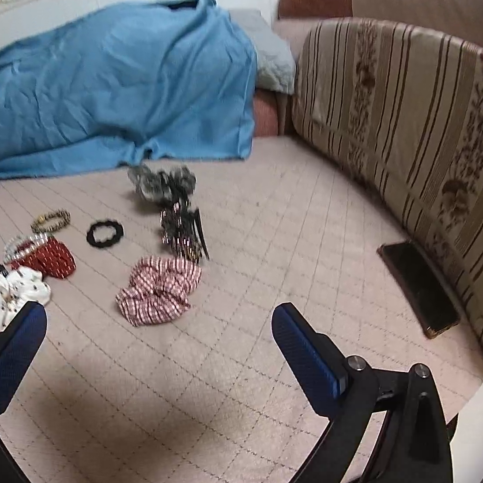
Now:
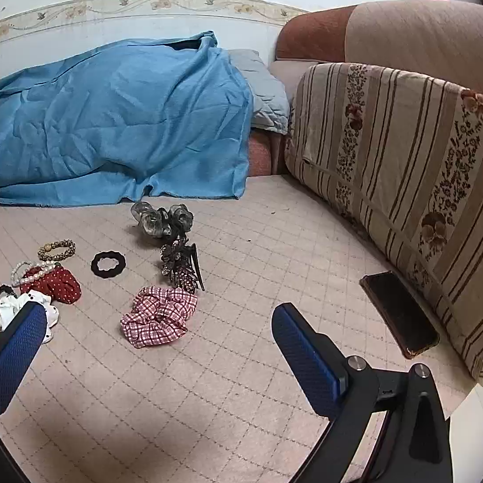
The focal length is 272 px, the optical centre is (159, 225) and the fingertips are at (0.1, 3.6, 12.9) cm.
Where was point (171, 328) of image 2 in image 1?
[172, 304]
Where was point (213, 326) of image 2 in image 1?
[220, 300]
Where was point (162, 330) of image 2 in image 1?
[162, 306]
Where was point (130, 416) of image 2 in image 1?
[126, 405]
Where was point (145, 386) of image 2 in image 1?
[144, 370]
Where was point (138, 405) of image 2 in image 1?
[136, 392]
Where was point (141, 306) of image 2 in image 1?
[139, 279]
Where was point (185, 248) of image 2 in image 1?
[187, 214]
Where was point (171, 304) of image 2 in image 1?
[172, 277]
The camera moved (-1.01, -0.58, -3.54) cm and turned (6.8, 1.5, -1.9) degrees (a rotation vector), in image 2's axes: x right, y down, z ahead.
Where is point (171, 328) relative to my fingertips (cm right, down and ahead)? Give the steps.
Match in image 1: (172, 304)
Lens distortion: too large to triangulate
Estimated depth ~ 26.9 cm
Right of the camera ~ 1.2 cm
Down from the camera ~ 10.8 cm
Offset = (right, down, depth) - fingertips = (1.2, 10.8, 26.9) - (0.1, 3.6, 12.9) = (1.1, 7.2, 14.0) cm
Between the fingers? no
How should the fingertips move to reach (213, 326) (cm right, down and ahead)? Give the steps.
Match in image 1: (220, 300)
Lens distortion: too large to triangulate
Estimated depth ~ 30.4 cm
Right of the camera ~ 6.5 cm
Down from the camera ~ 12.1 cm
Offset = (right, down, depth) - fingertips = (6.5, 12.1, 30.4) - (0.1, 3.6, 12.9) = (6.4, 8.5, 17.5) cm
Between the fingers? no
